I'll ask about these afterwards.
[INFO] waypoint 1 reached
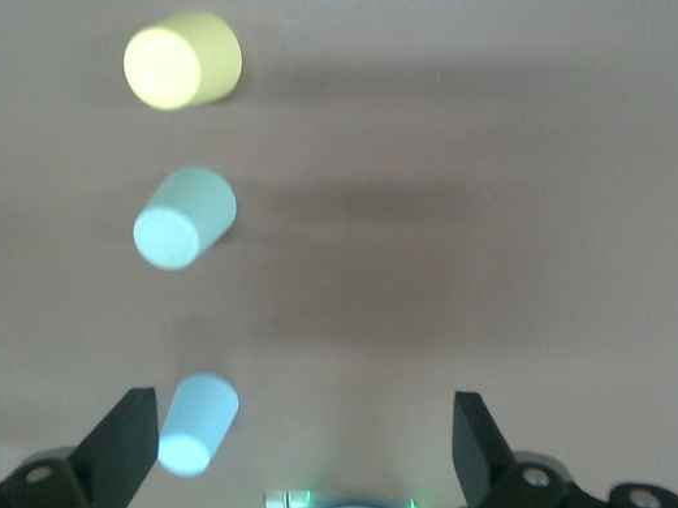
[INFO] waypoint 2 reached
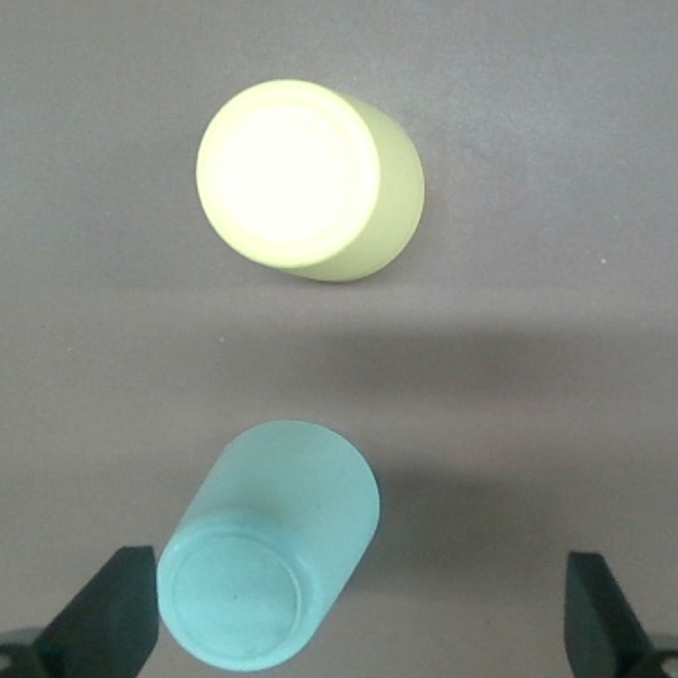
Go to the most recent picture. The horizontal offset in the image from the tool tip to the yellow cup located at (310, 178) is 2.0 cm left.
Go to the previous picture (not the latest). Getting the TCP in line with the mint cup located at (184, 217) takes 11.7 cm left and 3.2 cm up.
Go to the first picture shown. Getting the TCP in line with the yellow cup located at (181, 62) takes 10.3 cm left and 14.8 cm up.
